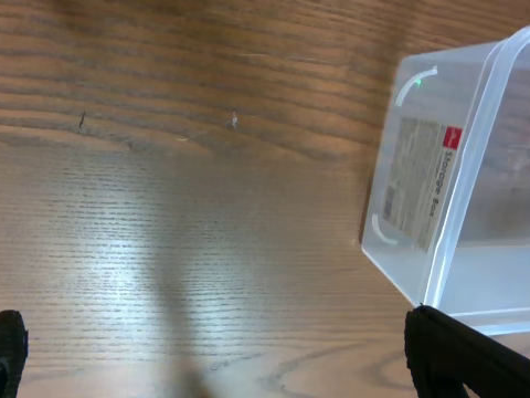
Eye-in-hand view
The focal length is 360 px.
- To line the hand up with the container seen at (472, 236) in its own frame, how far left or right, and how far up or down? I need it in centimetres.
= right: 23.6, then down: 11.0
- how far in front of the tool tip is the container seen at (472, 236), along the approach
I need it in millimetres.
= 224
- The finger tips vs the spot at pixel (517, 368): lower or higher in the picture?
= higher
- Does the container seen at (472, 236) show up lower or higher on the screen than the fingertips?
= higher
